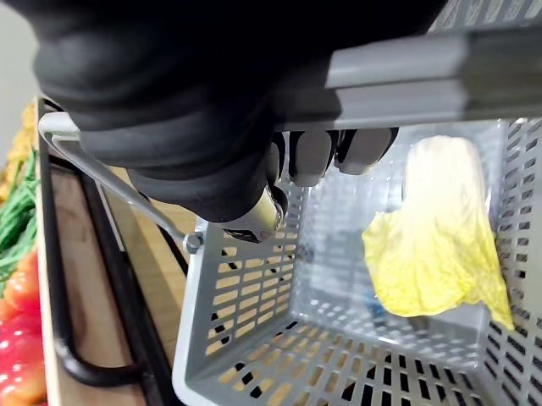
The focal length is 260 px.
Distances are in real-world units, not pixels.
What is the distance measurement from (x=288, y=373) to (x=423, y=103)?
262 mm

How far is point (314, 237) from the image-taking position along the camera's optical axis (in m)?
0.35

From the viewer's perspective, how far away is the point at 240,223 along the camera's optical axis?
97 millimetres

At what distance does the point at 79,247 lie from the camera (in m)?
0.39

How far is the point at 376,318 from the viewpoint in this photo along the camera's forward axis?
0.30 meters

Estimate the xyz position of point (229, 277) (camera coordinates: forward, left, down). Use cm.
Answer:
(25.2, 3.4, 6.5)

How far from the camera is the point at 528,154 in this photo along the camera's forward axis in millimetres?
212

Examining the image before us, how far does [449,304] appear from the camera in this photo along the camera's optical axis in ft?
0.80

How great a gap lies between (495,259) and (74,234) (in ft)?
1.78

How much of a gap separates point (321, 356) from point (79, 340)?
0.844 feet

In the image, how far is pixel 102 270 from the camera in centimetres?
37.9

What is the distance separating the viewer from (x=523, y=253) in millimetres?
206

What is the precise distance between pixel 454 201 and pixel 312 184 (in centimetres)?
22.0

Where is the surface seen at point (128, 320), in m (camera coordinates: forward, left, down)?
(0.321, 0.169, 0.137)

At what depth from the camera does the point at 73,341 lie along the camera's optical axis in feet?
0.85

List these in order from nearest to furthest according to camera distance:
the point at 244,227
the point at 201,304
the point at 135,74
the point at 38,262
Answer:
the point at 135,74 < the point at 244,227 < the point at 201,304 < the point at 38,262

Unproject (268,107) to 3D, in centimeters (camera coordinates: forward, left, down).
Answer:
(6.3, -0.1, -2.5)

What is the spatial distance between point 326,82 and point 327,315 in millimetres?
323

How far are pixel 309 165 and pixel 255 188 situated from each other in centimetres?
3.5

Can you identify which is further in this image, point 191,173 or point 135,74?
point 191,173

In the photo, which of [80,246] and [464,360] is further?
[80,246]

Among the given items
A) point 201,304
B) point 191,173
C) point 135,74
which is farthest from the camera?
point 201,304

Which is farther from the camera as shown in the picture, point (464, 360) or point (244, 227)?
point (464, 360)
